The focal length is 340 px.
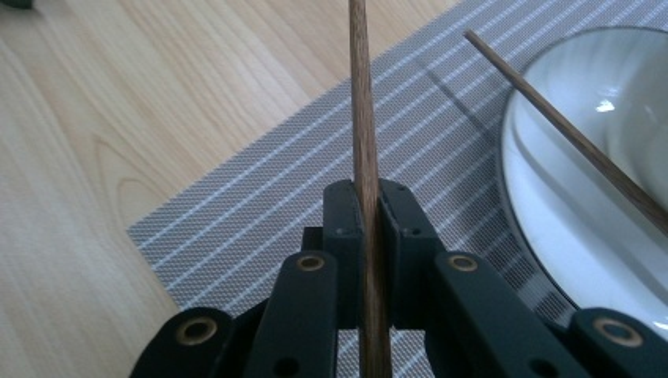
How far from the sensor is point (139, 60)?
204 millimetres

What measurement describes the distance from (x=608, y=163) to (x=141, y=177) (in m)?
0.236

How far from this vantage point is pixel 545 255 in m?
0.171

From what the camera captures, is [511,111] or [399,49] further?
[399,49]

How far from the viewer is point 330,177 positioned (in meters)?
0.190

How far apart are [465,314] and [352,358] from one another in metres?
0.121

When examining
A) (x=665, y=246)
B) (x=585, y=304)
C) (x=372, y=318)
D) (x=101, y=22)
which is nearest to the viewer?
(x=372, y=318)

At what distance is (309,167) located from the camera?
7.51 inches

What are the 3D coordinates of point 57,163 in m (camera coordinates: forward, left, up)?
(0.183, 0.148, 0.014)

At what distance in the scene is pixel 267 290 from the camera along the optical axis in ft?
0.560

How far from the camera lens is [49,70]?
198 millimetres

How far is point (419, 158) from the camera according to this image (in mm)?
197

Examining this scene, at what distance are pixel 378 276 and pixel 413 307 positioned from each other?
0.011m

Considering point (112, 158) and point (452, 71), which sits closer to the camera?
point (112, 158)

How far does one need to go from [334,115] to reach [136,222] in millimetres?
122

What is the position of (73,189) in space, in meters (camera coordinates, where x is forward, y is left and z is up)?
(0.179, 0.137, -0.001)

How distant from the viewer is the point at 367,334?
0.079 metres
